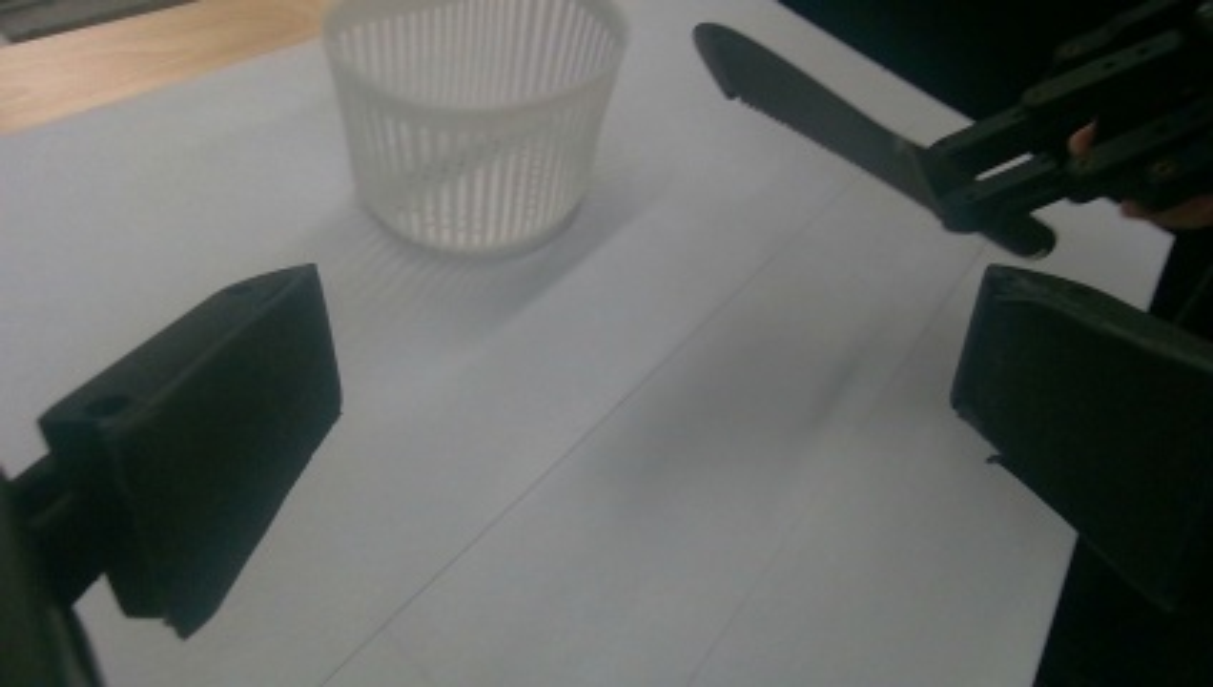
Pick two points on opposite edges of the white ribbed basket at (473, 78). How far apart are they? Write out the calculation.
Actual span: about 11.0 cm
Edges: (347, 125), (599, 125)
Apparent span = 599 - 347 = 252 px
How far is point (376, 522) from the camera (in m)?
0.23
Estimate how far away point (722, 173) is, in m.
0.40
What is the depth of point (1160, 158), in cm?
21.4
